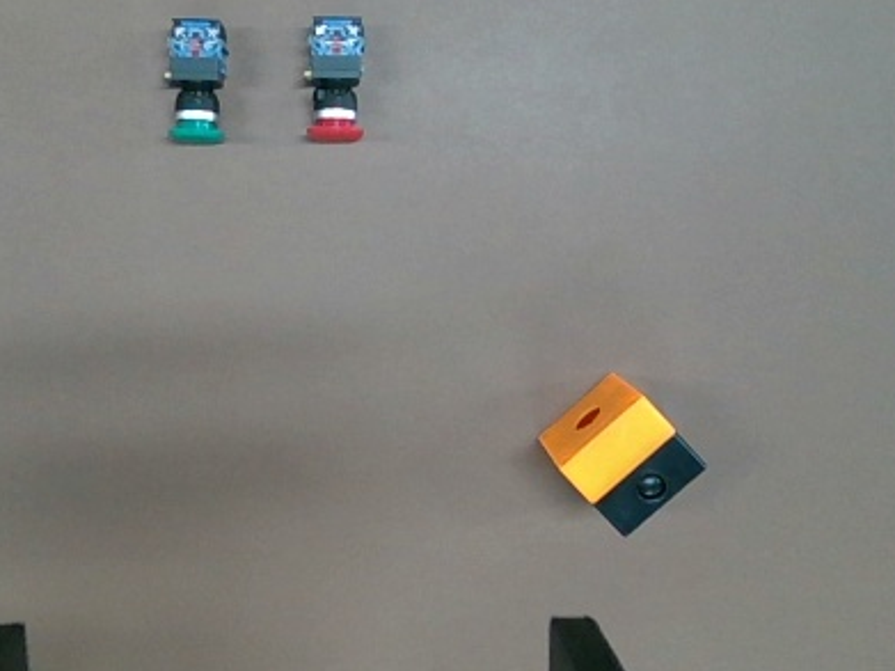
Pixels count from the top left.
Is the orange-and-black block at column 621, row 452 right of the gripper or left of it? right
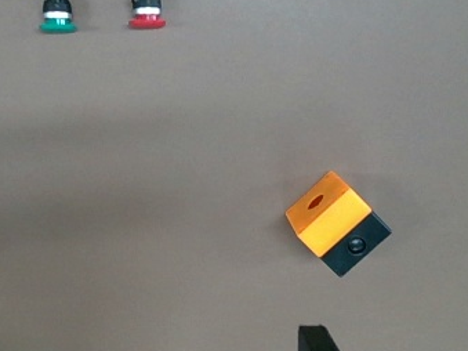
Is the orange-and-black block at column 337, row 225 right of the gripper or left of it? right
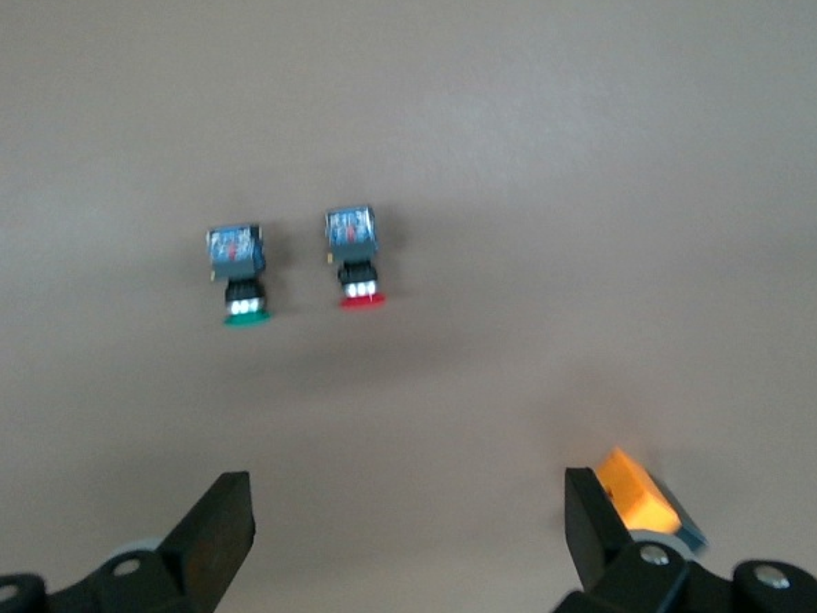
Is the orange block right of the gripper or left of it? right
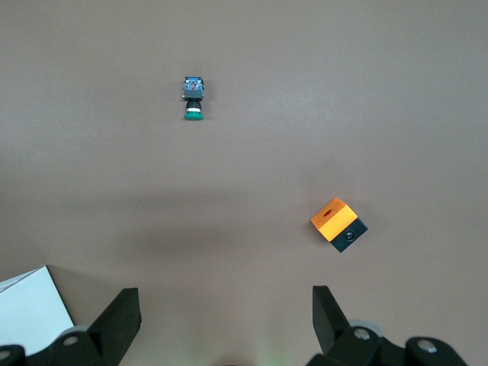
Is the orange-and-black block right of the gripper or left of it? right
